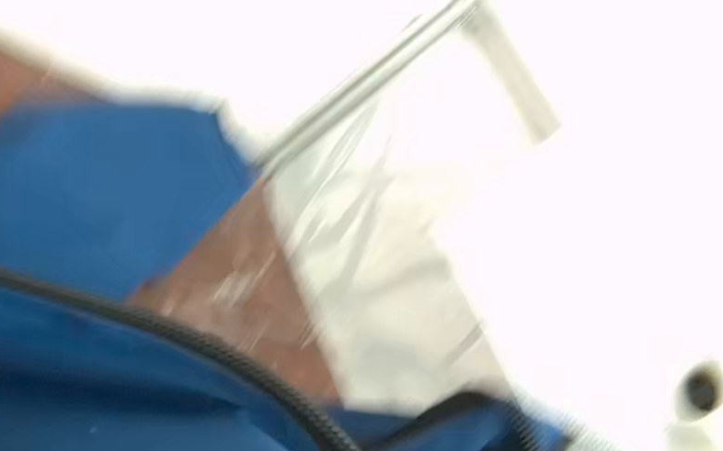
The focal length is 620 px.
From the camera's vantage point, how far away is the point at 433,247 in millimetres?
785

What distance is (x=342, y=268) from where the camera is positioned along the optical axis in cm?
84.2

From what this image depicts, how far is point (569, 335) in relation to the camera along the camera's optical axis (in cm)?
64.3

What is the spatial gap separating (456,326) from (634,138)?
0.959 feet

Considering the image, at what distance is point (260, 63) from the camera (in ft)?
2.572

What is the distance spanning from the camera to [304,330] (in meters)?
0.730

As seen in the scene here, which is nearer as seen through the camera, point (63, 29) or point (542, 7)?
point (63, 29)

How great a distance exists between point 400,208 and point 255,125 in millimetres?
229

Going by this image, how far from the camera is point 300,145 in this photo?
901mm

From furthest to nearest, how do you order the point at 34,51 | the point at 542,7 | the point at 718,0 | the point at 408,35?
the point at 408,35 → the point at 542,7 → the point at 718,0 → the point at 34,51

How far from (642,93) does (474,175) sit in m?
0.216

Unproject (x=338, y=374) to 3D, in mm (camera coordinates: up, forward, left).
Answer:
(-167, 742, 24)

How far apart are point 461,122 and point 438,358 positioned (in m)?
0.283

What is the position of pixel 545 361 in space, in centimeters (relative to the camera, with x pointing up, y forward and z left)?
(-13.7, 64.7, -20.0)

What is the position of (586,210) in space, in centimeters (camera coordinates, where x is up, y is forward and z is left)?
(1.5, 66.6, -25.1)

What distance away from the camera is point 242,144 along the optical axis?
0.888 metres

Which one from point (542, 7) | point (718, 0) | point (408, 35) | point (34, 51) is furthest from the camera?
point (408, 35)

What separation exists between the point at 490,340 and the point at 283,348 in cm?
24.0

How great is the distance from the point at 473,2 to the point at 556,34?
0.114 meters

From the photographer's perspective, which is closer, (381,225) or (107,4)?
(107,4)

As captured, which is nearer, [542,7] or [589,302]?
[589,302]

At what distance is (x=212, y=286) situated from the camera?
0.639 meters

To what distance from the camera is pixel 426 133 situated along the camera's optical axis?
2.692 feet
